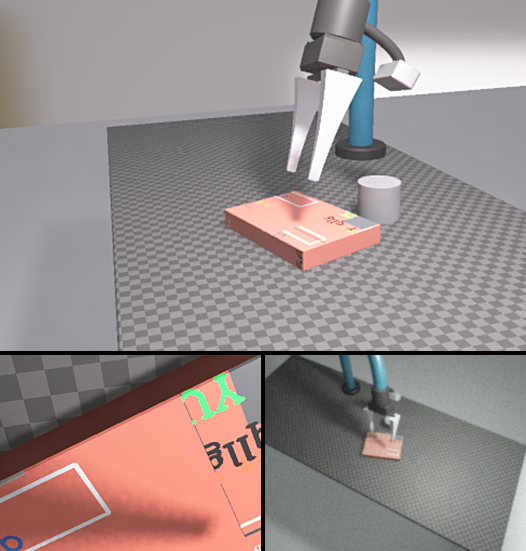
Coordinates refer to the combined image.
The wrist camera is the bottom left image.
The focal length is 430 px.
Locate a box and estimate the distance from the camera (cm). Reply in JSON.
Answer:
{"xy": [170, 486], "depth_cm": 17.6}

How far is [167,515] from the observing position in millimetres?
184

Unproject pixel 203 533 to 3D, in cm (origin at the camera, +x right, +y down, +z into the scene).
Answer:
(3.4, 3.7, 19.2)

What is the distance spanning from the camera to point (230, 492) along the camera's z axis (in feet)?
0.60

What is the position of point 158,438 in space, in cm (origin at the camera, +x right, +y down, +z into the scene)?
(1.1, -0.6, 16.4)

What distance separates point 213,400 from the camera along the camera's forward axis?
15.8 cm

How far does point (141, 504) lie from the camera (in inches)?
7.06

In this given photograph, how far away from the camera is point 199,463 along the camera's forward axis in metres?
0.17

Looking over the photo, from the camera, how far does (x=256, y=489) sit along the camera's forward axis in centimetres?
18.3

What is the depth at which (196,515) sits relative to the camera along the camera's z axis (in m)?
0.19

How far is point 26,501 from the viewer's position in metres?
0.17
